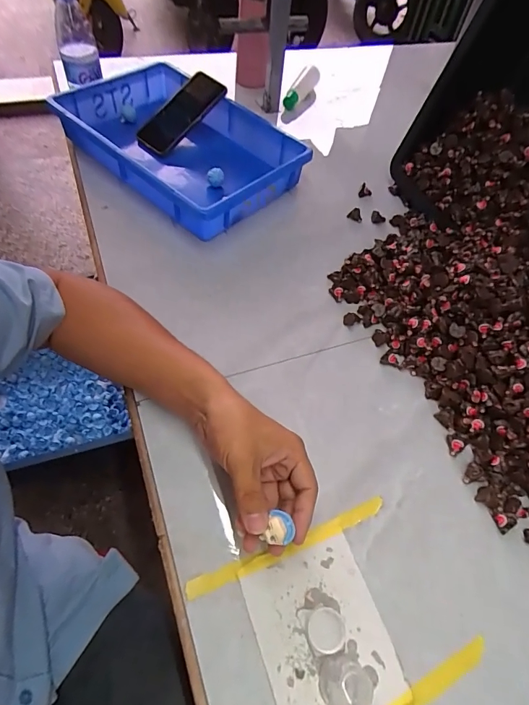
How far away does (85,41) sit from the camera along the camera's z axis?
68.2 cm

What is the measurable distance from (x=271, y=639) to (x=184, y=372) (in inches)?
9.60

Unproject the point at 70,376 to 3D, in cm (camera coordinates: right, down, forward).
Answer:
(-50.6, 6.3, 106.1)

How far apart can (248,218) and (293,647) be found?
0.54 meters

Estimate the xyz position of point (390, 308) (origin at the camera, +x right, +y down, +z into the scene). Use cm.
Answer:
(16.5, -5.7, 53.1)

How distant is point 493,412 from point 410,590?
21.0 centimetres

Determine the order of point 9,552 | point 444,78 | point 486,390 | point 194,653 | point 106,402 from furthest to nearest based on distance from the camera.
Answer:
1. point 106,402
2. point 444,78
3. point 486,390
4. point 9,552
5. point 194,653

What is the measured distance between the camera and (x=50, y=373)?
106.2 cm

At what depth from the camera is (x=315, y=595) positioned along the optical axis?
363mm

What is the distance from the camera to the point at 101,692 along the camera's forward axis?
395mm

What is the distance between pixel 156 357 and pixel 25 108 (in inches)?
79.96

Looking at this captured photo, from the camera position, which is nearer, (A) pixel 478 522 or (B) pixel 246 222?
(A) pixel 478 522

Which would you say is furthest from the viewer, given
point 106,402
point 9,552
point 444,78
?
point 106,402

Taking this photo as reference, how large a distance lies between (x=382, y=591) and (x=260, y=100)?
2.748 ft

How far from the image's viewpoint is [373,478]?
428mm

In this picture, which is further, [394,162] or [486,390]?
[394,162]

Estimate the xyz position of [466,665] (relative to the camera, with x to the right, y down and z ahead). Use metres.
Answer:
(0.172, 0.267, 0.347)

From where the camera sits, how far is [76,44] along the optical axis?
675 mm

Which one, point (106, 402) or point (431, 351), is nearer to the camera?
point (431, 351)

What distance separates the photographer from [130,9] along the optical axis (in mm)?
2161

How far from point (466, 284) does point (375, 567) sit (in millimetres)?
345

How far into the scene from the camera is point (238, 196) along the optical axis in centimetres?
56.3

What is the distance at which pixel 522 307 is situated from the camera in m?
0.47
